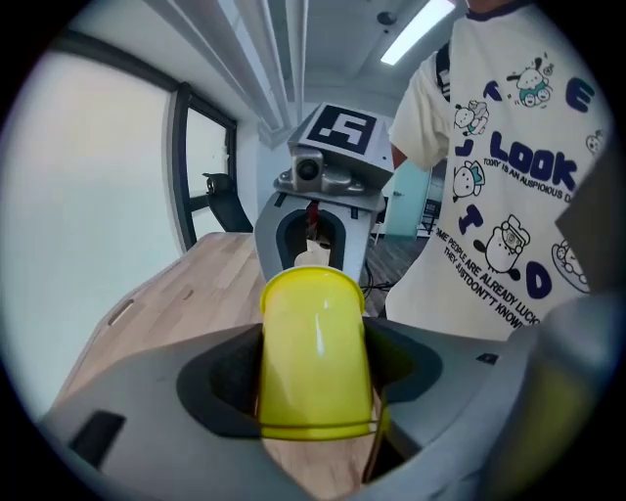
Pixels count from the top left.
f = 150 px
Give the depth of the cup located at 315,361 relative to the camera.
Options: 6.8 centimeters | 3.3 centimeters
6.8 centimeters
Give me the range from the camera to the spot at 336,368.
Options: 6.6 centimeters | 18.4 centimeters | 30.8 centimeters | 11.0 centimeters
6.6 centimeters
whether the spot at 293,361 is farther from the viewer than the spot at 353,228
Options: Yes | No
No
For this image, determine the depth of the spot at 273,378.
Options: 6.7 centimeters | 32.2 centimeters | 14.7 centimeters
6.7 centimeters
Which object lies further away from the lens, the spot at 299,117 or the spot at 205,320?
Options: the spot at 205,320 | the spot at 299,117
the spot at 299,117
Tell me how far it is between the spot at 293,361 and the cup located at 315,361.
1.2 centimeters
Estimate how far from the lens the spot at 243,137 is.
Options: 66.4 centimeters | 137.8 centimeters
137.8 centimeters
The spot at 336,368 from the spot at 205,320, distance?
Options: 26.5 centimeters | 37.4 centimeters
37.4 centimeters
